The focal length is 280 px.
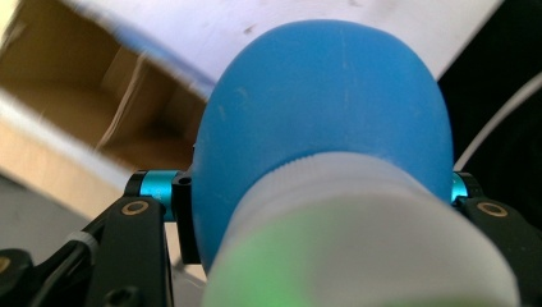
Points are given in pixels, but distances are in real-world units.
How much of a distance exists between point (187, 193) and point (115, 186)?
385mm

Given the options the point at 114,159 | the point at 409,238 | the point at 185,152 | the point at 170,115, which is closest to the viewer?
the point at 409,238

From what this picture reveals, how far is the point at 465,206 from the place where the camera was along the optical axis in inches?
3.44

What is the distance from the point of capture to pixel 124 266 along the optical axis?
2.49 inches

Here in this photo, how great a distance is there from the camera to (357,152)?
2.99 inches

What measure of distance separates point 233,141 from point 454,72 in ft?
1.645

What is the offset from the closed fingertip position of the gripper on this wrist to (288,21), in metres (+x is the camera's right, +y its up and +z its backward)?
(0.013, 0.184, -0.256)

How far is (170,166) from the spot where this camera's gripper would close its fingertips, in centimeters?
22.4

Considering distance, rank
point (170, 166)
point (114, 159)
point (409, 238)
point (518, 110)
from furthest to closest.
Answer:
1. point (518, 110)
2. point (170, 166)
3. point (114, 159)
4. point (409, 238)

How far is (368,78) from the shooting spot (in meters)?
0.084

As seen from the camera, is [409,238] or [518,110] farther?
[518,110]

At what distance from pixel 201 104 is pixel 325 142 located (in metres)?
0.336

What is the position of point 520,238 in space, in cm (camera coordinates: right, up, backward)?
(6.6, -2.3, -7.3)

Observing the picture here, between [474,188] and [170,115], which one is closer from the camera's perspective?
[474,188]

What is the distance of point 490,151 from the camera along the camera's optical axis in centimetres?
44.4

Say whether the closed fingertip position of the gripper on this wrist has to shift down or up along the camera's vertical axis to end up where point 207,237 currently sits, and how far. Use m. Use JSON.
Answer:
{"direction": "down", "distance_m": 0.019}

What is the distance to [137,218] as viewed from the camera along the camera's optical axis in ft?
0.265

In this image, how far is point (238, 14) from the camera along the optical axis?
368 mm

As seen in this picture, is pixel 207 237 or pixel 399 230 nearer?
pixel 399 230

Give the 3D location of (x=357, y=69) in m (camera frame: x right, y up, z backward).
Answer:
(0.026, 0.026, -0.084)

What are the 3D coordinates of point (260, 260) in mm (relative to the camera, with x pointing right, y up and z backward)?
(-2, -21, -53)

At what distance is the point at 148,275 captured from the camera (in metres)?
0.061

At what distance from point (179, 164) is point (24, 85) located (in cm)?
15.9

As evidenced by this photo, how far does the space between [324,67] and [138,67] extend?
19.2 cm

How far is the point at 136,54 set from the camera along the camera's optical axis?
1.206 feet

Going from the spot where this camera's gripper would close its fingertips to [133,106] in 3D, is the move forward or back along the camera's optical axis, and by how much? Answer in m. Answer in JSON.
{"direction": "forward", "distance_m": 0.142}
